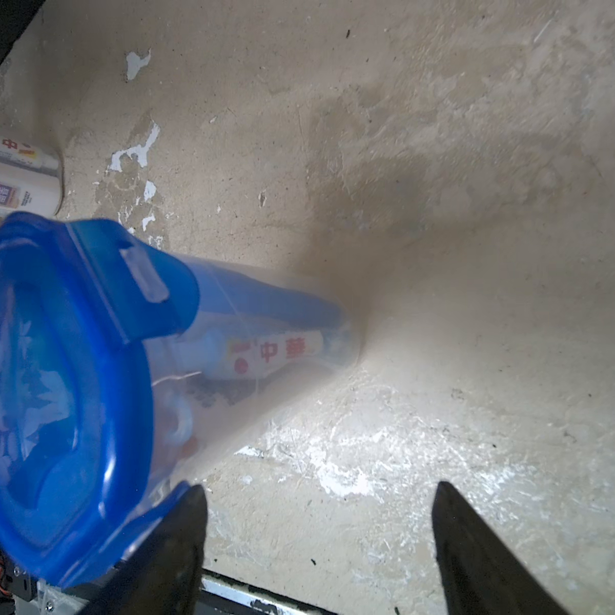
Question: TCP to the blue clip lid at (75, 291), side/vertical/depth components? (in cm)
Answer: The move is 5.2 centimeters to the left, 5.8 centimeters up and 0.3 centimeters forward.

